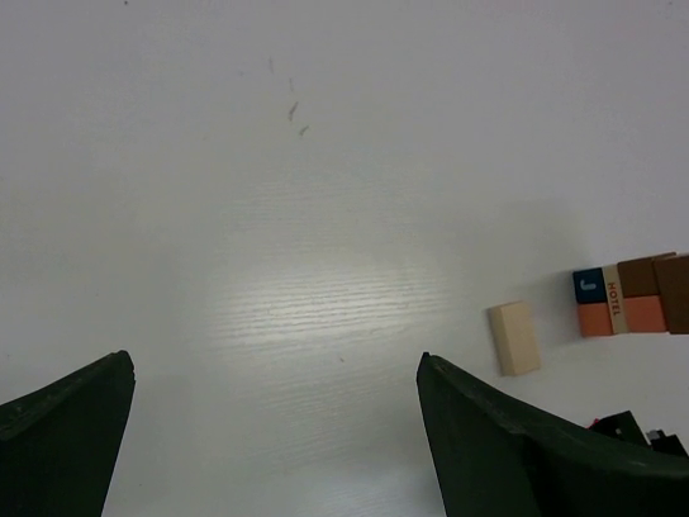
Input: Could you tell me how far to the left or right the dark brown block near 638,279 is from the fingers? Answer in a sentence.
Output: The lateral move that lines the hand up with the dark brown block near 638,279 is 286 millimetres to the right.
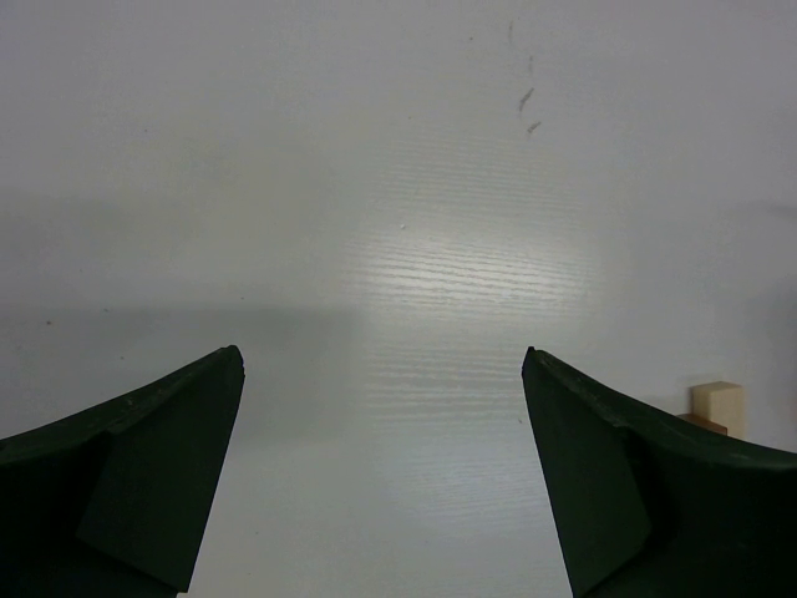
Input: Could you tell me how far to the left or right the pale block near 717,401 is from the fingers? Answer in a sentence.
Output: The lateral move that lines the hand up with the pale block near 717,401 is 219 millimetres to the right.
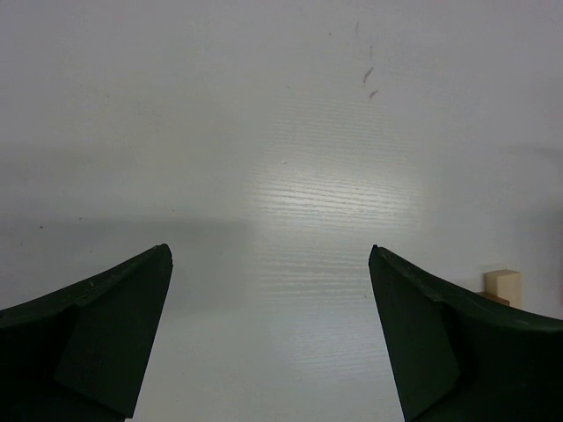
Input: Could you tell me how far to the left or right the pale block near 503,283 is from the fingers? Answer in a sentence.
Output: The lateral move that lines the hand up with the pale block near 503,283 is 219 millimetres to the right.
